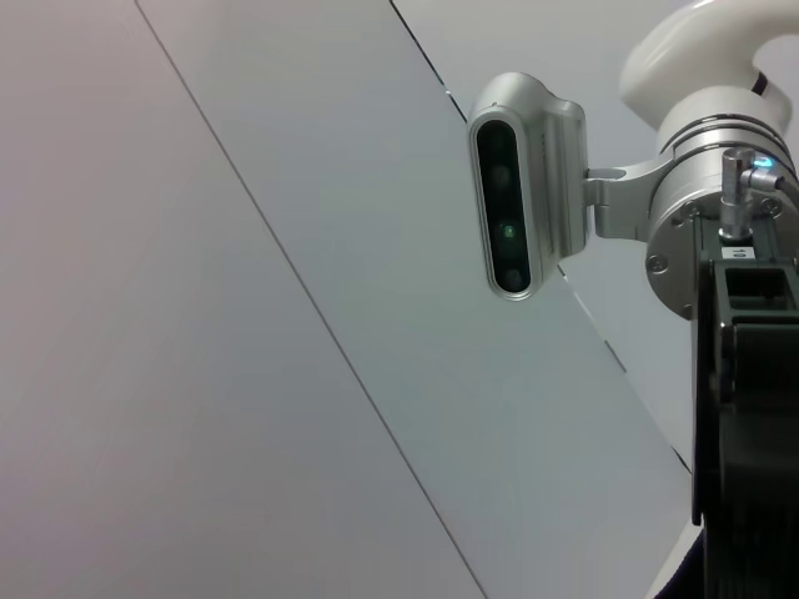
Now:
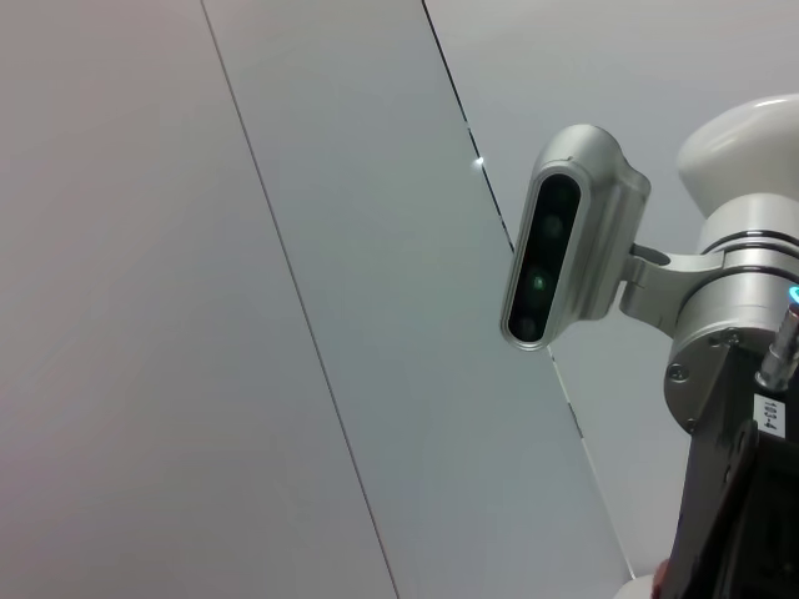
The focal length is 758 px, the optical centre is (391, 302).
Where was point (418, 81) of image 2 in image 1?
[385, 62]
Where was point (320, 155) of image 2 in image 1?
[301, 158]
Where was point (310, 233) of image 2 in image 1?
[308, 236]
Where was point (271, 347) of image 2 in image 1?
[293, 353]
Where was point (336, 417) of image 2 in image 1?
[372, 406]
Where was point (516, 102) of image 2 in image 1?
[486, 60]
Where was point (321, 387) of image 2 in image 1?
[351, 381]
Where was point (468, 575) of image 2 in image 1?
[537, 531]
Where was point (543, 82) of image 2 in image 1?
[508, 33]
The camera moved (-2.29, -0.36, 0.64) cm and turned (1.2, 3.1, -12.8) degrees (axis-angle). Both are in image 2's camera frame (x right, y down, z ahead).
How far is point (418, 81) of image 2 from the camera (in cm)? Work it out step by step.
Same point in image 1: (385, 62)
Lens distortion: small
Without the rotation = (385, 62) rotated by (-1.2, -3.1, 12.8) degrees = (396, 79)
Parallax in x = 396 - 418 = -22 px
Pixels from centre = 396 - 391 = 5 px
Depth = (focal length * move right - pixels from centre * move ahead) / parallax = (758 * (-2.29) - 5 * 0.64) / (-22) = (-1735.82 - 3.2) / (-22) = -1739.02 / (-22) = 79.0 cm
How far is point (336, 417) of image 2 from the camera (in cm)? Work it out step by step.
Same point in image 1: (372, 406)
Lens distortion: small
Without the rotation = (372, 406) rotated by (-1.2, -3.1, 12.8) degrees = (307, 411)
Parallax in x = 307 - 336 = -29 px
Pixels from centre = 307 - 391 = -84 px
Depth = (focal length * move right - pixels from centre * move ahead) / parallax = (758 * (-2.29) - (-84) * 0.64) / (-29) = (-1735.82 - (-53.76)) / (-29) = -1682.06 / (-29) = 58.0 cm
